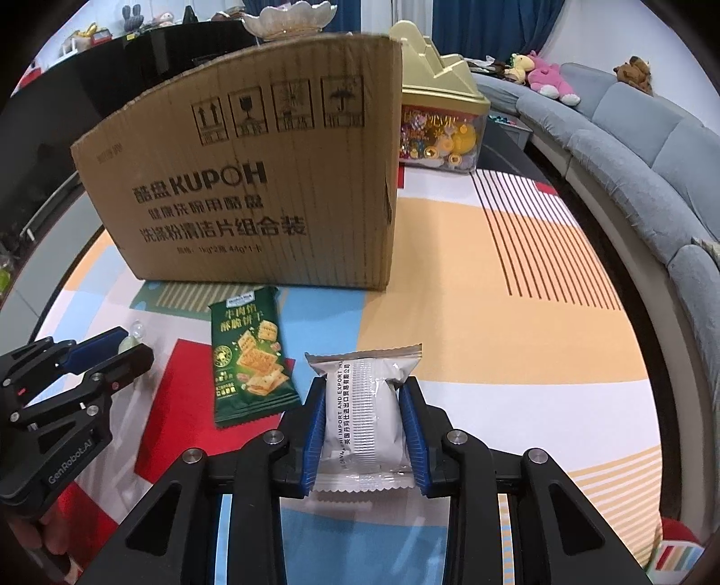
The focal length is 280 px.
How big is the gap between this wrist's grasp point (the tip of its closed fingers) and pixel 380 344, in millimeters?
40

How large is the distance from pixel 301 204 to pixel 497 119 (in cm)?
172.2

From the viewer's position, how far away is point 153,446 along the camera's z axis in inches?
4.77

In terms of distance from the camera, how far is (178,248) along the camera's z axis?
0.531 ft

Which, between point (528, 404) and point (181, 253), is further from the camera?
point (181, 253)

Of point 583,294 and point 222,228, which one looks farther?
point 583,294

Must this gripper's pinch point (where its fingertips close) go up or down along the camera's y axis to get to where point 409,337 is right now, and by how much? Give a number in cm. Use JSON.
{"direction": "up", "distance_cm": 2.0}

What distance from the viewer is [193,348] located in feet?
0.540

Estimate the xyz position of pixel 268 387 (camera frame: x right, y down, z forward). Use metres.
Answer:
(-0.052, 0.042, 0.141)

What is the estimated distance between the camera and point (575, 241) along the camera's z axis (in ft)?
0.747

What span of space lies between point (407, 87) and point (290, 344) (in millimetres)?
280

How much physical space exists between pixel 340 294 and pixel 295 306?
31mm

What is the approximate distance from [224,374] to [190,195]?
10.6cm

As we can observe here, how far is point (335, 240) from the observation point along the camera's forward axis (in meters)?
0.150

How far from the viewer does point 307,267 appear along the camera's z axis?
0.560ft

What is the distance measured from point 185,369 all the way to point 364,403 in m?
0.133

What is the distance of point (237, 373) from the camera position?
0.144 metres

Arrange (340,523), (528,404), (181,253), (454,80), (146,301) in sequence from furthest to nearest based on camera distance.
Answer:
(454,80) → (146,301) → (181,253) → (528,404) → (340,523)

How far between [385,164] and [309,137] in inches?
1.42

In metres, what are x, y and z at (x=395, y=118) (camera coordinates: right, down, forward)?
(0.013, -0.081, 0.096)

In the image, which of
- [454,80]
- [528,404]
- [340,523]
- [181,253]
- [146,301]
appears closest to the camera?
[340,523]

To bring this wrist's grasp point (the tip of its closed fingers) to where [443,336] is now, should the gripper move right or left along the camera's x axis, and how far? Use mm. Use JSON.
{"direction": "right", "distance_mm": 48}

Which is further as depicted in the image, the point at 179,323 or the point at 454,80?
the point at 454,80

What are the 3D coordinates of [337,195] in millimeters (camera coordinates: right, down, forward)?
(-13, -55, 127)

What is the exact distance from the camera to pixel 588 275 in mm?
199

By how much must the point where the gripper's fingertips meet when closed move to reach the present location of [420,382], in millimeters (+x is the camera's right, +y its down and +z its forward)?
(31, 4, 21)

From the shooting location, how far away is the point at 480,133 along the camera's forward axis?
9.98 inches
